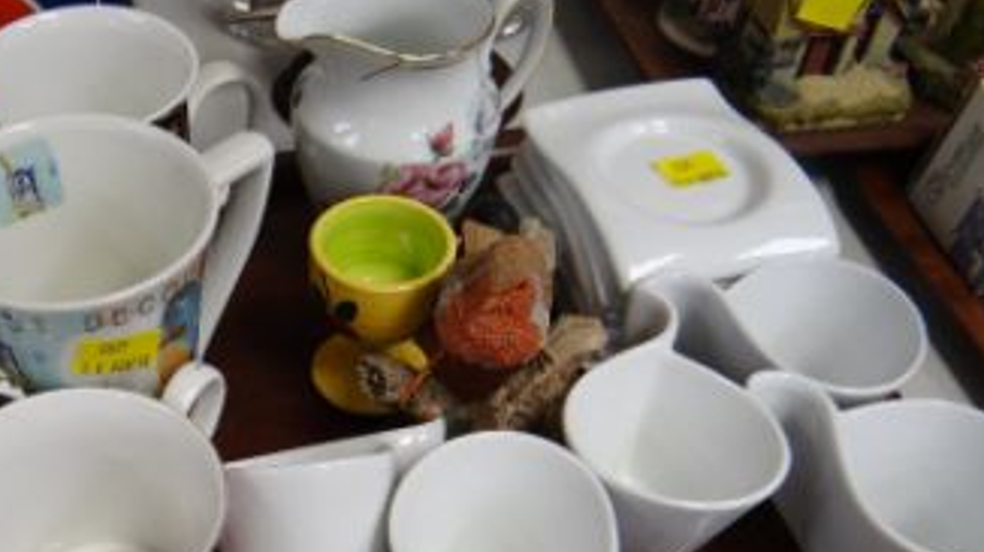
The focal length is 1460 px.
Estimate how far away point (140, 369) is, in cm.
42.0
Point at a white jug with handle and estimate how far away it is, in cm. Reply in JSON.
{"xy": [405, 79], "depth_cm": 46.0}
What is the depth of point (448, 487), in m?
0.430
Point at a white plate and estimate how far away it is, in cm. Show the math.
Location: (665, 206)
Endpoints: (523, 119), (837, 242)
Size in the image = sqrt((837 - 523)^2 + (242 - 119)^2) = 337 px
True size: about 11.3 cm
Distance = focal length * true size / size in the image = 1460 * 11.3 / 337 = 49.0 cm
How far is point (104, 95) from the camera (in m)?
0.500
